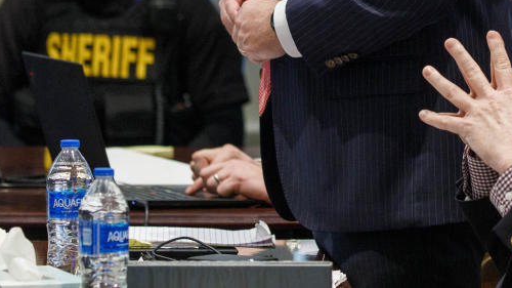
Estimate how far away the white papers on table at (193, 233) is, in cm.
469.5
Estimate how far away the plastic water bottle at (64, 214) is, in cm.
467.8
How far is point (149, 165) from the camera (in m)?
5.30
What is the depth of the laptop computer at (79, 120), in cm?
497.9
